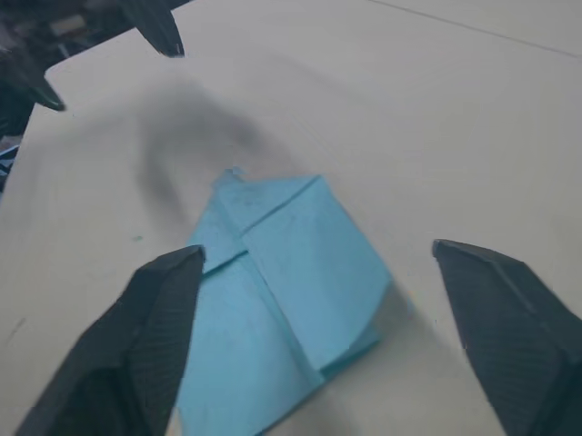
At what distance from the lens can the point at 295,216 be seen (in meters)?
0.17

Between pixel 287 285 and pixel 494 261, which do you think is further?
pixel 287 285

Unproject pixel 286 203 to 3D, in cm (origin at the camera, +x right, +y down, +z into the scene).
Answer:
(-0.2, -0.6, 17.5)

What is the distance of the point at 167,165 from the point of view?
10.42 inches

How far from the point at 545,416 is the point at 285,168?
0.18m

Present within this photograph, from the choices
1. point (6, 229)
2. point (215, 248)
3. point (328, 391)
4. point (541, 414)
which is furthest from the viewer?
point (6, 229)

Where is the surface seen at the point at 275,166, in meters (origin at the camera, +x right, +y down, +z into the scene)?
(-0.010, -0.032, 0.233)

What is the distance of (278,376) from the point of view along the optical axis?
0.14 meters

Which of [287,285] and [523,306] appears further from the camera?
[287,285]

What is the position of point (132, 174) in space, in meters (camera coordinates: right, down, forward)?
(-0.121, -0.031, 0.270)

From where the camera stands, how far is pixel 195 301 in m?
0.09

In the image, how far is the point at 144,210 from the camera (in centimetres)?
23.5

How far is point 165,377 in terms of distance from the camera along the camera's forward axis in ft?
0.23

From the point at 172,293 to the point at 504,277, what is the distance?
6.8cm

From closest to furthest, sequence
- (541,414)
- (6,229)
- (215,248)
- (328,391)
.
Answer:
(541,414), (328,391), (215,248), (6,229)

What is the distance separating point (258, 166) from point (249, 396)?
0.14 metres

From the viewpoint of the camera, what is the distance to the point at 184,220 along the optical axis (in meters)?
0.22

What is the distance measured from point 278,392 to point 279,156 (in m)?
0.15

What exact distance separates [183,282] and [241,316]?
8.1 centimetres

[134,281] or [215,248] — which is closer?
[134,281]

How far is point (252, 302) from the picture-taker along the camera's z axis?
0.529ft

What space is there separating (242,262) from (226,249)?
0.01 meters

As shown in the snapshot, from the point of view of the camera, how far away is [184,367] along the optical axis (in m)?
0.08
